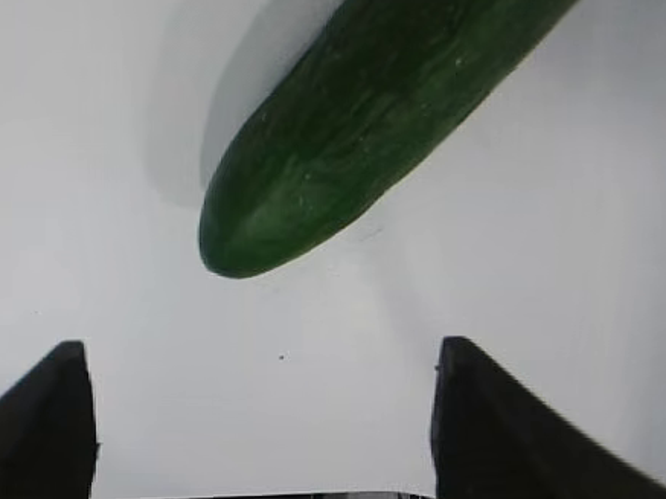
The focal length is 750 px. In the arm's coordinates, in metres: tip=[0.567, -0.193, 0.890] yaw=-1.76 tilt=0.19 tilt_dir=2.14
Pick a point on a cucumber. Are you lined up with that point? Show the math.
Cucumber: at (415, 66)
Going straight down, the gripper lands at: (290, 203)
Gap right in the picture ≈ 0.025 m
Gap up in the picture ≈ 0.034 m
Picture right, in the arm's axes = (cos(yaw), sin(yaw)) = (cos(-1.76), sin(-1.76)) = (-0.188, -0.982)
Picture up, in the arm's axes = (-sin(yaw), cos(yaw)) = (0.982, -0.188)
Move = gap right × picture right + gap up × picture up = 0.025 × (-0.188, -0.982) + 0.034 × (0.982, -0.188) = (0.029, -0.031) m
Target = tip + move = (0.567, -0.193) + (0.029, -0.031) = (0.596, -0.224) m
Distance to move = √(0.029² + (-0.031)²) = 0.042 m
Lined up (within 0.02 m)? 0.042 ≥ 0.02, so no
